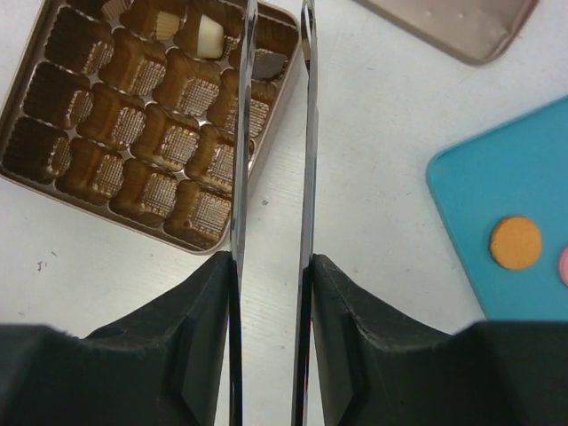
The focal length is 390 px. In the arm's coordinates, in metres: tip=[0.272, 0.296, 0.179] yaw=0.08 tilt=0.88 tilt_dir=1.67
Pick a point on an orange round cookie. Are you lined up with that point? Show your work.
Orange round cookie: at (516, 237)
Where the gripper would land, going straight down: (278, 235)
Gap right in the image ≈ 0.194 m
Gap up in the image ≈ -0.001 m
Image right, in the arm's axes = (cos(yaw), sin(yaw)) = (cos(0.08), sin(0.08)) = (0.997, 0.080)
Image up, in the arm's axes = (-sin(yaw), cos(yaw)) = (-0.080, 0.997)
Move = gap right × image right + gap up × image up = 0.194 × (0.997, 0.080) + (-0.001) × (-0.080, 0.997) = (0.193, 0.015) m
Target = tip + move = (0.272, 0.296) + (0.193, 0.015) = (0.465, 0.311) m
Length of the move = √(0.193² + 0.015²) = 0.194 m
Lined up (within 0.02 m)? 0.194 ≥ 0.02, so no
